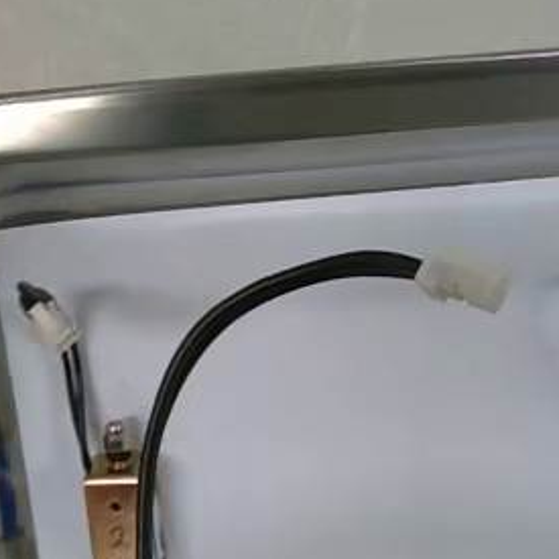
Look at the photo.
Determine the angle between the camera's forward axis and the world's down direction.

10°

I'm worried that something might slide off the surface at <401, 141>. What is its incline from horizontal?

73°

